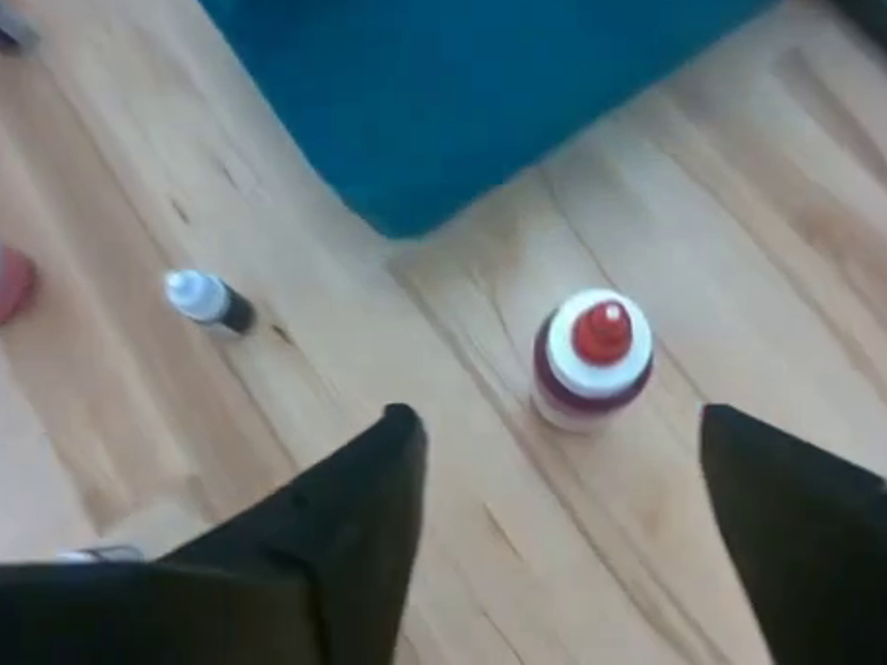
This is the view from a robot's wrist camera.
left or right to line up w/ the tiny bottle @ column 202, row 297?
left
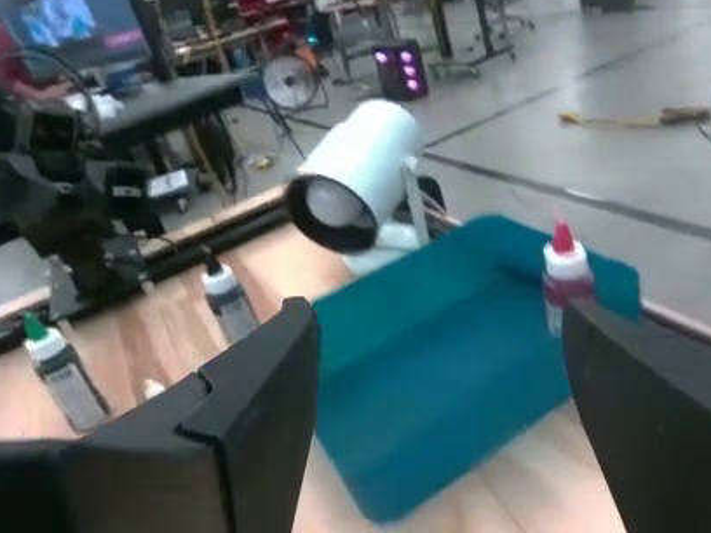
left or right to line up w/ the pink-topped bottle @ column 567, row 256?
right
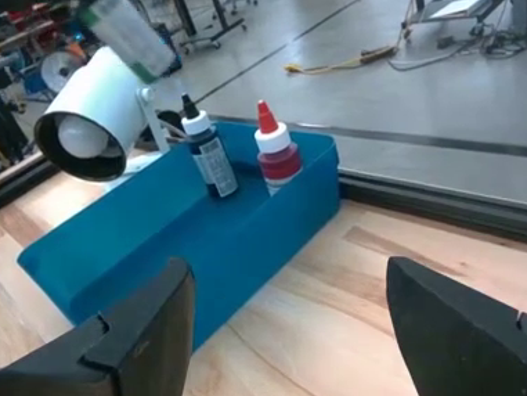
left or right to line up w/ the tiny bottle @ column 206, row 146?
left
